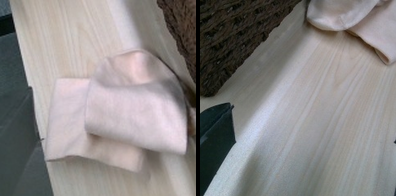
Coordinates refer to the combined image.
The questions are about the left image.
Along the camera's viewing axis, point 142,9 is 26.8cm out.
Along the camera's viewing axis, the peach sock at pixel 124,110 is 21.1cm out.
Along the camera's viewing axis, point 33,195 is 34.6cm out.
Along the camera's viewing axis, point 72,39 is 28.0cm out.
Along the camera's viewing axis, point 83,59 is 27.3cm out.
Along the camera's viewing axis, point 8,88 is 38.4cm out.
